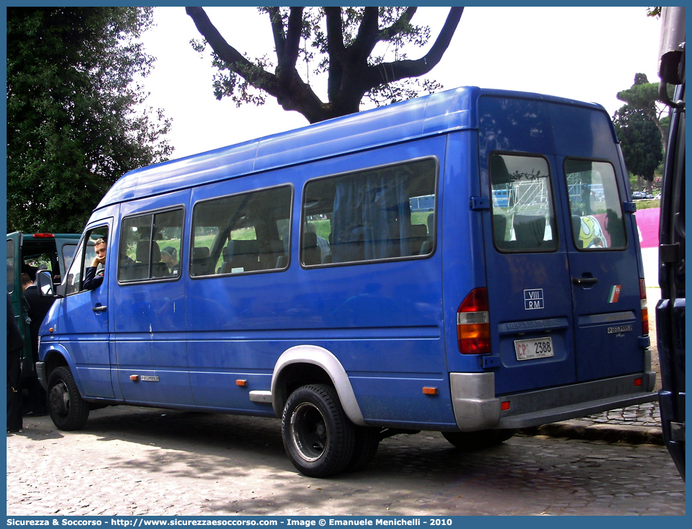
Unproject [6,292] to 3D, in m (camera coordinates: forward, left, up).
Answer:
(8.74, 4.03, -0.33)

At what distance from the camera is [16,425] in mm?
8734

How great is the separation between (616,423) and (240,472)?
3580mm

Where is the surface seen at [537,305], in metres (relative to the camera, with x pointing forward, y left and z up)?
(5.22, -1.36, -0.29)

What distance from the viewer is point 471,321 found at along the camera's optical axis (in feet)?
16.0

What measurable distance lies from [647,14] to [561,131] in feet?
18.6

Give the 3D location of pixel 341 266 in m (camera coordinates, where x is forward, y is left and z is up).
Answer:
(5.74, 0.03, -0.01)

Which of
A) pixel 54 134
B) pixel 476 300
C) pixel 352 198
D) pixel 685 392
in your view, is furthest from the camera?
pixel 54 134

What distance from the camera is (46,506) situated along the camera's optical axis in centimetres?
538

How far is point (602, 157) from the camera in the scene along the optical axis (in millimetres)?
5941

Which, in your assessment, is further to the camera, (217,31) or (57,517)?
(217,31)

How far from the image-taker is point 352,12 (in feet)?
42.2

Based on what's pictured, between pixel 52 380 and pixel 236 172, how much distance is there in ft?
13.8

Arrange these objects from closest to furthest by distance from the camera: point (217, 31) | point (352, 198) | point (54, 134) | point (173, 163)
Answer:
point (352, 198) < point (173, 163) < point (217, 31) < point (54, 134)

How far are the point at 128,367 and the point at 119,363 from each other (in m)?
0.19

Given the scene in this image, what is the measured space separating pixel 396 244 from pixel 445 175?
65 cm

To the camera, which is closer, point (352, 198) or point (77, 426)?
point (352, 198)

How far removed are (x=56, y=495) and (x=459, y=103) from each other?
4.22 metres

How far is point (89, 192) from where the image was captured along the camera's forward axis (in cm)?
1817

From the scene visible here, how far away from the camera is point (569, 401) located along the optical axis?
17.3 feet

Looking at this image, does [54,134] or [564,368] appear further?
[54,134]

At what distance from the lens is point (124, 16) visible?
19.9 metres

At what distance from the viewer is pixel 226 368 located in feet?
22.0
